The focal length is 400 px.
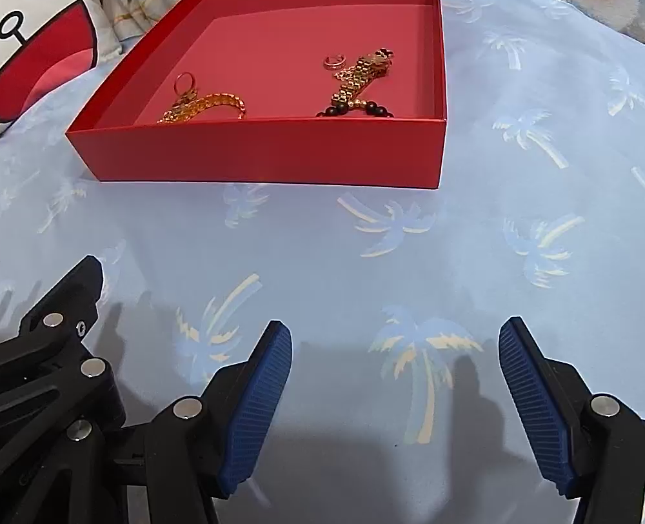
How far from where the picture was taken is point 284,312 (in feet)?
0.555

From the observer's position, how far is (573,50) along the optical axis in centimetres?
23.4

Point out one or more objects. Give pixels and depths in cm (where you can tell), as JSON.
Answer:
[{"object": "gold chain bracelet", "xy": [198, 104]}, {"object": "dark bead bracelet", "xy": [358, 110]}, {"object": "gold link band", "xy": [358, 76]}, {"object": "shallow red box", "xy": [264, 157], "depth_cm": 20.8}]

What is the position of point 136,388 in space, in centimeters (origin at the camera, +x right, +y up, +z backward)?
(-8.0, -5.4, -15.1)

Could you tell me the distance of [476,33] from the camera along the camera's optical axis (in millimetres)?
271

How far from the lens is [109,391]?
8.2 cm

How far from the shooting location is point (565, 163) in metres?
0.200

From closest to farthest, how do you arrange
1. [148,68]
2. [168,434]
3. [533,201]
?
[168,434]
[533,201]
[148,68]

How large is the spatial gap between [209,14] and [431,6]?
0.766 feet

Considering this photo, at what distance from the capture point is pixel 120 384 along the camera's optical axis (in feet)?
0.499

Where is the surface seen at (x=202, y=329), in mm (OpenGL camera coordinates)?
(-53, -29, -168)

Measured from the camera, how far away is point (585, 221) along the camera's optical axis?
0.173 meters

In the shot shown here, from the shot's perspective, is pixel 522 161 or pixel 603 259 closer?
pixel 603 259

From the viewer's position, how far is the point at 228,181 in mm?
233

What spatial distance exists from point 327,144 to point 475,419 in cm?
14.1

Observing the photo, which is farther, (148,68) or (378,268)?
(148,68)

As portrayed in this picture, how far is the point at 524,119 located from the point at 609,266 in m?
0.119

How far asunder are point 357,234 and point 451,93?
136 millimetres
